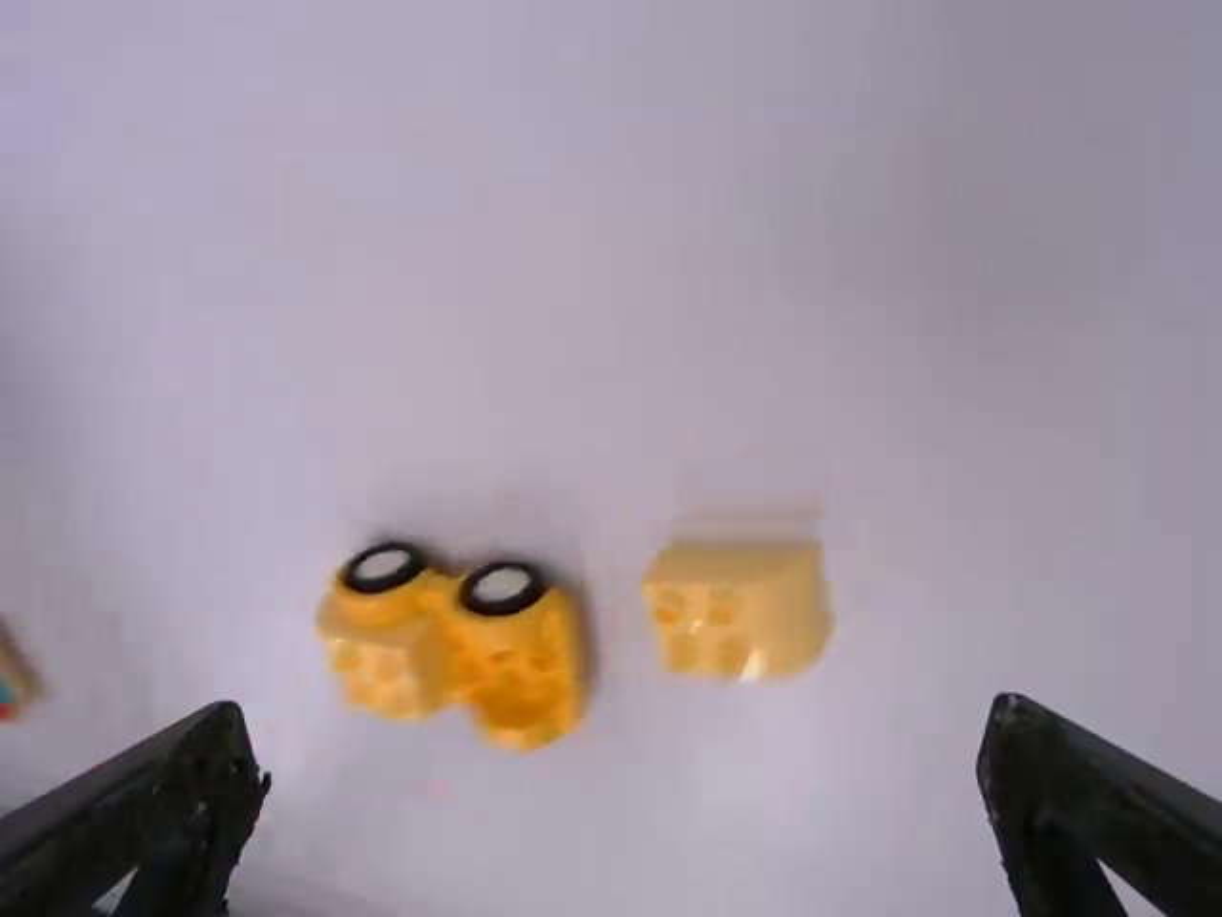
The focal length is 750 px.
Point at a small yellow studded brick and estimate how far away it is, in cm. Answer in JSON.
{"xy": [739, 610], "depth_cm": 20.2}
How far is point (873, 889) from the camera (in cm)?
26.0
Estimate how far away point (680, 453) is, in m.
0.210
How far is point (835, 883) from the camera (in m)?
0.265
